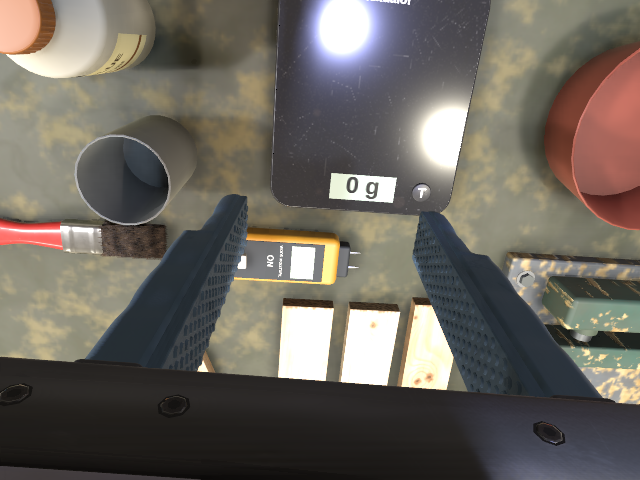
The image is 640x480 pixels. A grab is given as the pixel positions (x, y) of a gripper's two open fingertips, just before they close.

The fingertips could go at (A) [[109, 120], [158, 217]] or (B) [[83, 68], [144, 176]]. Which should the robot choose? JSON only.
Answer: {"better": "A", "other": "blocked"}

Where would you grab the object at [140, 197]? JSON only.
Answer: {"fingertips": [[94, 123], [176, 214]]}

